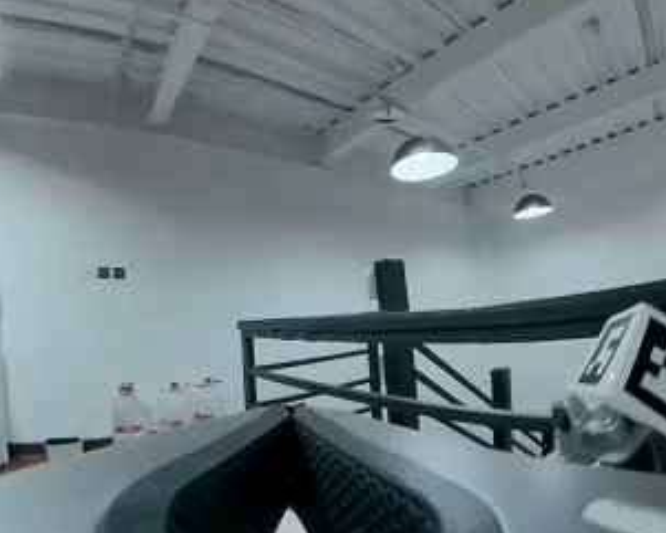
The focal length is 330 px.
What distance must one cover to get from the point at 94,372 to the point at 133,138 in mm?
1880

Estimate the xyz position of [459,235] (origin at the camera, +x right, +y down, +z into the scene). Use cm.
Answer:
(201.9, -48.2, 525.7)

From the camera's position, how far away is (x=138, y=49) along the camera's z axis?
187.6 cm

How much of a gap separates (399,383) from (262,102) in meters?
2.626

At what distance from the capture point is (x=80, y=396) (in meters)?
1.887

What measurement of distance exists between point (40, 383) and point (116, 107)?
221.8cm

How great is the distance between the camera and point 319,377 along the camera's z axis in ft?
10.027

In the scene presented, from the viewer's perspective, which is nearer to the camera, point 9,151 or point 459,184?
point 9,151

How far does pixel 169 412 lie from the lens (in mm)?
2074

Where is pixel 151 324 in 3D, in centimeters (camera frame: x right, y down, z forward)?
(-136.4, 45.3, 229.3)

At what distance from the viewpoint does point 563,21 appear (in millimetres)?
1694

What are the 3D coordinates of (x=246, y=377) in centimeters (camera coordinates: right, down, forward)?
(-37.4, 49.6, 141.4)

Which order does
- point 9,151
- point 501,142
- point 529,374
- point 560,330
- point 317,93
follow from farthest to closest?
1. point 529,374
2. point 501,142
3. point 317,93
4. point 9,151
5. point 560,330

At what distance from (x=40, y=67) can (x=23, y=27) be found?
18.76 inches

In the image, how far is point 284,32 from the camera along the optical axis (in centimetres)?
206.6

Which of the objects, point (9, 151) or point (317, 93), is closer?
point (9, 151)

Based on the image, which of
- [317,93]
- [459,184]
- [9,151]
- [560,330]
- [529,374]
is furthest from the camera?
[459,184]

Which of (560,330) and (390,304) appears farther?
(390,304)

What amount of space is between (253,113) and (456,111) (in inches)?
84.73

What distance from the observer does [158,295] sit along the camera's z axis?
235.4 centimetres

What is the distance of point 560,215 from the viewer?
474.6 centimetres

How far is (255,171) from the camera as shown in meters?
3.032

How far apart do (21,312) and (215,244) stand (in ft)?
5.215
